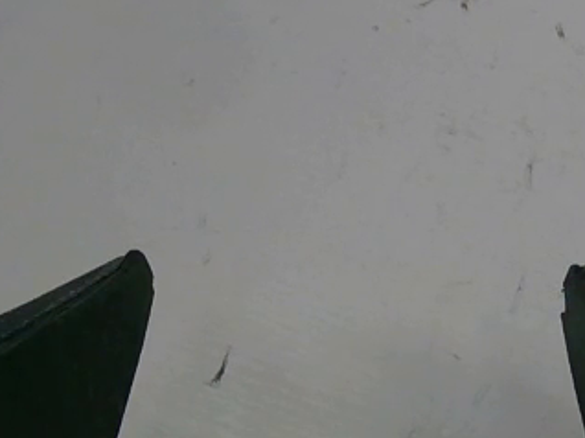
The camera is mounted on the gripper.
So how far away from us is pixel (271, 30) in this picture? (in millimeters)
320 millimeters.
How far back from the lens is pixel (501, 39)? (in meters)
0.327 meters.
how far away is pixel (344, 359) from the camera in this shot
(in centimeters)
24.1 centimeters.
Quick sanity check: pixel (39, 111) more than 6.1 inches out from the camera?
Yes.
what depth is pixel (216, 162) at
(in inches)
11.1 inches.
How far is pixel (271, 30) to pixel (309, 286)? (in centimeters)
12.6 centimeters.
